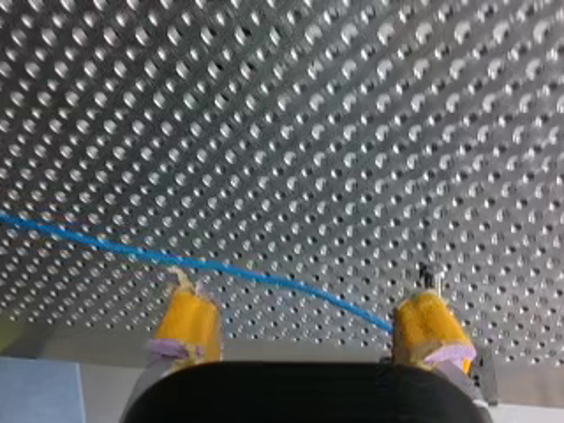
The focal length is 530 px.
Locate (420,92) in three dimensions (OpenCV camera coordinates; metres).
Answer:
(0.080, -0.069, 0.308)

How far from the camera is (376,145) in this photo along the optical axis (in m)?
0.336

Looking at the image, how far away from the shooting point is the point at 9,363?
632 millimetres

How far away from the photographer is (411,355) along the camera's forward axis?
0.110 meters

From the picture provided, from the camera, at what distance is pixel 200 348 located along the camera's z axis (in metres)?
0.116

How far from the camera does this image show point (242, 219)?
1.293 feet

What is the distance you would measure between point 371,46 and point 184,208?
18.2cm

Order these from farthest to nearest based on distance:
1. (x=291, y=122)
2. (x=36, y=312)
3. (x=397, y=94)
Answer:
(x=36, y=312) → (x=291, y=122) → (x=397, y=94)

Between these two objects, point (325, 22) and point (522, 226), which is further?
point (522, 226)

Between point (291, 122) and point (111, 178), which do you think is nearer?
point (291, 122)

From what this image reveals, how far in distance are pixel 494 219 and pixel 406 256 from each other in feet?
0.226

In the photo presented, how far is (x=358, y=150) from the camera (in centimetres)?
34.0

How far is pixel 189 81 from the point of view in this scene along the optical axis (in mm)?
331

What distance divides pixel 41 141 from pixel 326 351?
289 millimetres

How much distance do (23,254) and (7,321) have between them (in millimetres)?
110

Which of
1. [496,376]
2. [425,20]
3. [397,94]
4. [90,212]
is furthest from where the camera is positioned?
[496,376]

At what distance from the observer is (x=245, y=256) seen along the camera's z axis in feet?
1.370

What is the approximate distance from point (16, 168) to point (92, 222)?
0.066m

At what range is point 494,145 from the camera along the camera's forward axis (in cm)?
32.1

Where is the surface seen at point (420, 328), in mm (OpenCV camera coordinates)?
(30, 26, 115)

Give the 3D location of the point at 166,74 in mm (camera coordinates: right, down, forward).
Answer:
(-70, -83, 331)

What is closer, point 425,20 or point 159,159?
point 425,20

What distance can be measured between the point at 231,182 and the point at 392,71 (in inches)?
5.32
